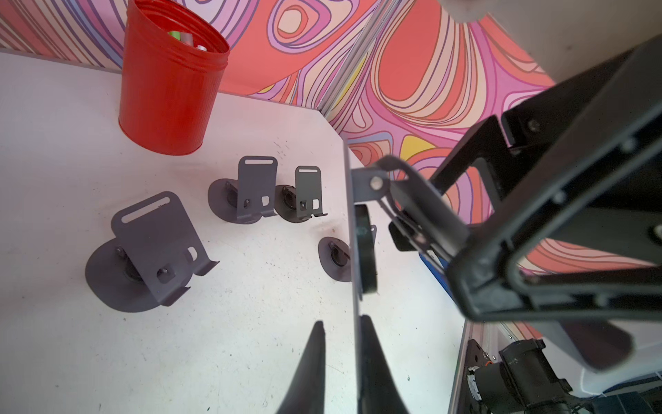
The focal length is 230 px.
Distance the end effector must still advance to draw even with the black stand at pixel column 141, row 268 (cm)? About 8.7 centimetres.
Distance the end effector must still advance to draw even with the red cup at pixel column 171, row 74 (cm)? About 24.3 centimetres.
Work out how far left or right the red cup at pixel column 171, row 74 is from the claw. I need it in cm. 18.8 centimetres to the left.
how much do we shift the wrist sideways to center the fingers on the black stand at pixel column 141, row 268
I need it in cm. 15.9 centimetres to the left.
